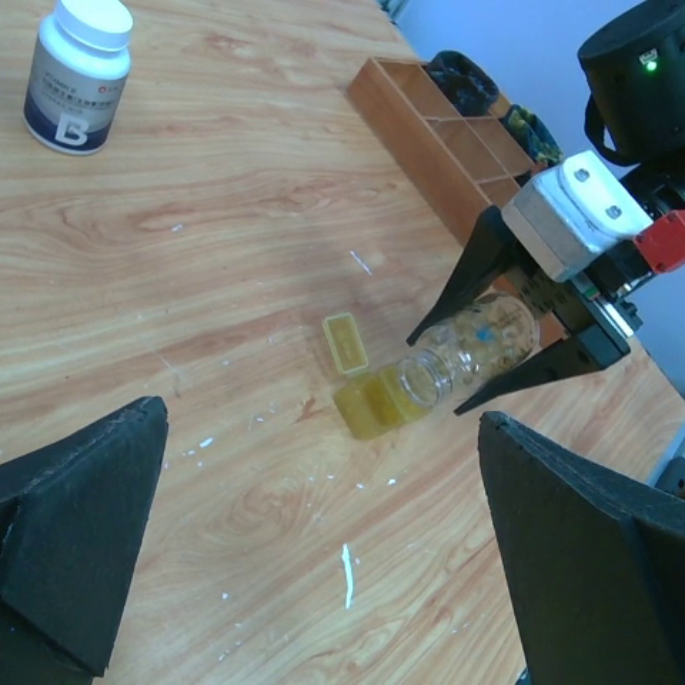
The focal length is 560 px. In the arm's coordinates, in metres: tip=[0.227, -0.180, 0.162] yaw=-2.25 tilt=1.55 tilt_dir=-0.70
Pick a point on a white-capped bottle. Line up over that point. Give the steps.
White-capped bottle: at (80, 64)
Spot straight below the gripper: (151, 565)
Error right in the picture ≈ -0.113 m
Error up in the picture ≈ 0.232 m
Picture right, in the arm's axes = (cos(yaw), sin(yaw)) = (cos(-2.25), sin(-2.25)) = (-0.628, -0.778)
Picture up, in the arm's axes = (-sin(yaw), cos(yaw)) = (0.778, -0.628)
Move = error right · picture right + error up · picture up = -0.113 · (-0.628, -0.778) + 0.232 · (0.778, -0.628) = (0.251, -0.058) m
Goal = tip + move = (0.227, -0.180) + (0.251, -0.058) = (0.478, -0.238) m
Distance to move = √(0.251² + (-0.058)²) = 0.258 m
Lined up to begin with (within 0.02 m)? 0.258 ≥ 0.02, so no
